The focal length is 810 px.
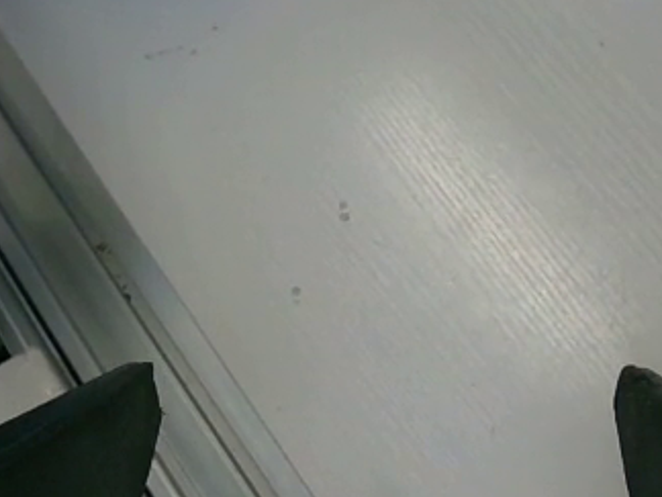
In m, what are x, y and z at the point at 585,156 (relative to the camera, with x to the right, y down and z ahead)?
(0.105, -0.038, 0.326)

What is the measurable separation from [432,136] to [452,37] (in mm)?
47

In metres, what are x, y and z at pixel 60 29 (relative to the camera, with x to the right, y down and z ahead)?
(-0.138, -0.112, 0.431)

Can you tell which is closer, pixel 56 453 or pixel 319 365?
pixel 56 453

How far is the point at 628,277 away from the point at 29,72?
31.6cm

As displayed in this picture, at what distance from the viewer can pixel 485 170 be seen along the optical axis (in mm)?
338

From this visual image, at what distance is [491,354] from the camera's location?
32.0 cm

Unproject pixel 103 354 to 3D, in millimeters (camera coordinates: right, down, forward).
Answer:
(-106, 50, 385)

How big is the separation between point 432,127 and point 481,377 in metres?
0.111

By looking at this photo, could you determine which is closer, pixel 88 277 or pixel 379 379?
pixel 379 379

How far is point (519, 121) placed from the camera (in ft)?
1.111

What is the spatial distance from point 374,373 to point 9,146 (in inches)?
9.10

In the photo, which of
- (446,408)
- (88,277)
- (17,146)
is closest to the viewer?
(446,408)

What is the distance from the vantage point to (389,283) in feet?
1.119

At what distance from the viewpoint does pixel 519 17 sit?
1.147 ft

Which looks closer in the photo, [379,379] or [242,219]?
[379,379]

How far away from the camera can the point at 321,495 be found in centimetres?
32.9

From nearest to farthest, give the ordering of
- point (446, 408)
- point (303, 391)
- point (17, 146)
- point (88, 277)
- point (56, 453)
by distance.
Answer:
point (56, 453)
point (446, 408)
point (303, 391)
point (88, 277)
point (17, 146)

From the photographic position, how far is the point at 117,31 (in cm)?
41.9

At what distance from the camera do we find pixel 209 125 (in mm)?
388

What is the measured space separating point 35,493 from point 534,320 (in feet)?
0.796

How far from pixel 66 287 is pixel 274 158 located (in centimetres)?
12.1

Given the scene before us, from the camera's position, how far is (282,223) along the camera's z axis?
36.4 centimetres
